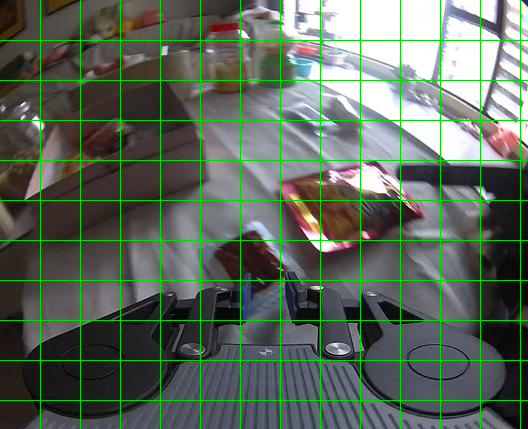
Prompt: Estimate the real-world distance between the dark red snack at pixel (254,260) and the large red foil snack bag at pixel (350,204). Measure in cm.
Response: 9.8

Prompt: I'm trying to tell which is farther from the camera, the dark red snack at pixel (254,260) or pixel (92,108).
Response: pixel (92,108)

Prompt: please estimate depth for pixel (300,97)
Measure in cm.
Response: 42.2

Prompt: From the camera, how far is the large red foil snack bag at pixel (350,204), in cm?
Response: 21.1

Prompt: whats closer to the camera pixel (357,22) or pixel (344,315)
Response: pixel (344,315)

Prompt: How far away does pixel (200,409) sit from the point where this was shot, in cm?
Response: 4.0

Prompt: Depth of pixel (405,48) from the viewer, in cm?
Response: 201.0

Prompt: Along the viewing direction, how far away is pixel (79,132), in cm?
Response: 29.0

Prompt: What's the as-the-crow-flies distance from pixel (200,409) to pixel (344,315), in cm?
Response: 5.6

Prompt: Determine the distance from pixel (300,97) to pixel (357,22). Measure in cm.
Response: 316.1

